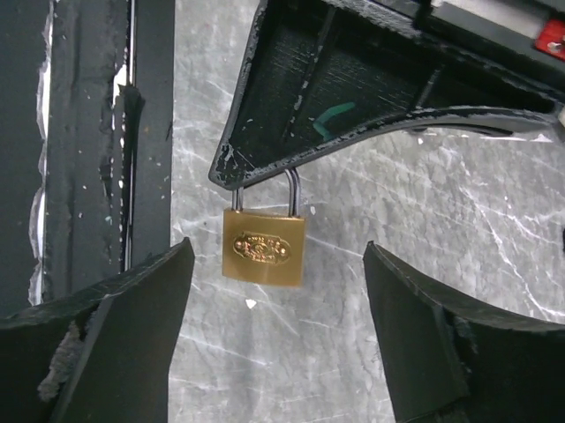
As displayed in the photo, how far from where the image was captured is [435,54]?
0.343 ft

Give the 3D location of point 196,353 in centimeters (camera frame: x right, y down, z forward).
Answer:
(-8.3, 12.9, 30.9)

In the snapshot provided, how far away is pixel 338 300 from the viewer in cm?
34.0

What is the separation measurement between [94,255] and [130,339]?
0.241 m

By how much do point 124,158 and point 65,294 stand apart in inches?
5.00

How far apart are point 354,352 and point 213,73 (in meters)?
0.305

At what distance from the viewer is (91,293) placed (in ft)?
0.299

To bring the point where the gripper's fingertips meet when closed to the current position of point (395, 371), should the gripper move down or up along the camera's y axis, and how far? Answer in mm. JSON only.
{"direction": "down", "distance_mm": 30}

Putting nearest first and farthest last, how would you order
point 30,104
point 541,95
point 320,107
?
point 541,95, point 320,107, point 30,104

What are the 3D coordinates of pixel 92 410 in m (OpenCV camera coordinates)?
(-0.045, 0.046, 0.078)

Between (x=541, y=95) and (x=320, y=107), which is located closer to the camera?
(x=541, y=95)

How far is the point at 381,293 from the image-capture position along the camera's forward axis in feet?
0.392

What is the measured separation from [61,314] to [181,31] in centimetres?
32.6

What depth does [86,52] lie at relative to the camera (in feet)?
1.011

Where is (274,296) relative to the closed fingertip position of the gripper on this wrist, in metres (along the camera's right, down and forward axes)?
(-0.009, 0.064, 0.178)

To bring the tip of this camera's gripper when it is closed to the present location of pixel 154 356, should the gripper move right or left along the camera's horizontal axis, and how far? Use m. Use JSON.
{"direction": "left", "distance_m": 0.037}

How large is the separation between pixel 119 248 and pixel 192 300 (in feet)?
0.258

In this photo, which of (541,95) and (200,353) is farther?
(200,353)

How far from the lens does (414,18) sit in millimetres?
101

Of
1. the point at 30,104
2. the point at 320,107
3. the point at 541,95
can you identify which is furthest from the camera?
the point at 30,104

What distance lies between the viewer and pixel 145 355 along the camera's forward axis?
0.332 feet

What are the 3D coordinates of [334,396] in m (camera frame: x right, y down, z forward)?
(0.043, 0.180, 0.332)

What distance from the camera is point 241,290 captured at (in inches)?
12.68

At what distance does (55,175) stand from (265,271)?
245mm

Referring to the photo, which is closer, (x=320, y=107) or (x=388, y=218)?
(x=320, y=107)

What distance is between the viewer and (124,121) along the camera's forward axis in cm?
31.2

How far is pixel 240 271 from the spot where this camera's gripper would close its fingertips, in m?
0.019
